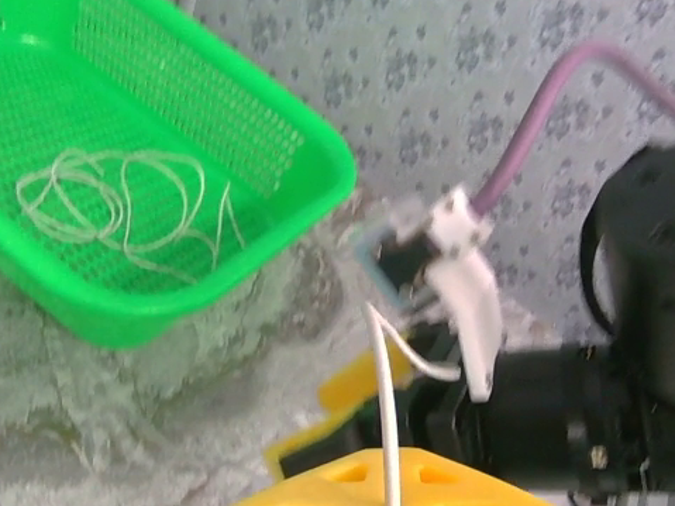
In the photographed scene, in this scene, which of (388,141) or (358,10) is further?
(388,141)

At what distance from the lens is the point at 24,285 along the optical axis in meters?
0.352

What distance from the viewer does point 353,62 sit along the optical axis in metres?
0.638

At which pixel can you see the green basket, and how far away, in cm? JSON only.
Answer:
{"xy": [278, 202], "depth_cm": 49.5}

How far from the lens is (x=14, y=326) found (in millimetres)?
356

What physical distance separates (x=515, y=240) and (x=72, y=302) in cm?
48.5

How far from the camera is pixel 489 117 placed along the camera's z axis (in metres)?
0.581

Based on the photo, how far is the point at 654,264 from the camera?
130 mm

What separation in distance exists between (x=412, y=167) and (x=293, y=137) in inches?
8.77

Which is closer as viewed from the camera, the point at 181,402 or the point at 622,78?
the point at 181,402

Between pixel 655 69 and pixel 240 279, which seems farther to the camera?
pixel 655 69

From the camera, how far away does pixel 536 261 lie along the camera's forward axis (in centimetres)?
62.4

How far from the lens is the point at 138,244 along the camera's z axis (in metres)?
0.428

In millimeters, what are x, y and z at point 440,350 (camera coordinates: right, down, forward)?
(43, 40, 226)

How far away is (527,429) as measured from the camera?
192 mm

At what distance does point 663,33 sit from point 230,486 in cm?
50.3

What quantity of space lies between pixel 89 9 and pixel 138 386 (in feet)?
1.159

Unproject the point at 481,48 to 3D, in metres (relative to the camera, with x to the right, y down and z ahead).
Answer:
(0.146, -0.207, 0.556)

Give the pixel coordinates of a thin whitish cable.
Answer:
[385, 399]
